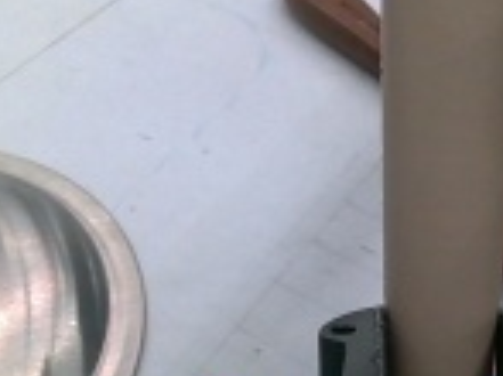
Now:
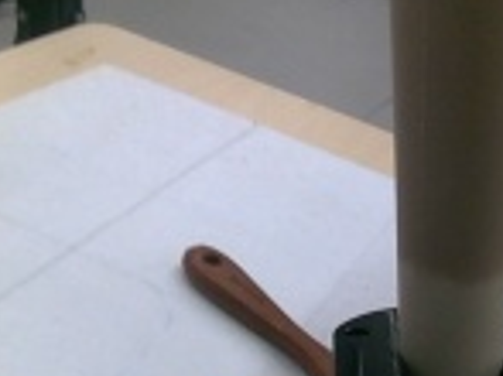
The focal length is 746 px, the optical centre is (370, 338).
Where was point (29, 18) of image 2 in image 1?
out of view
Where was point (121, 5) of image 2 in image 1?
out of view
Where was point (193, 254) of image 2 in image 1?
out of view
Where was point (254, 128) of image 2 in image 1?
out of view
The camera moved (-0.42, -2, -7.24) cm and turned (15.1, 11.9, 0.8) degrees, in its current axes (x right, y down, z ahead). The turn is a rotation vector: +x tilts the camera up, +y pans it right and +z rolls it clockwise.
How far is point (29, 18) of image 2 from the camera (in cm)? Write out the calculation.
Same point in image 1: out of view, so can't triangulate
Depth by eye: about 125.2 cm
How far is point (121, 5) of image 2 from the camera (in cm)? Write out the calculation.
Same point in image 1: out of view, so can't triangulate
Depth by eye: about 228.1 cm
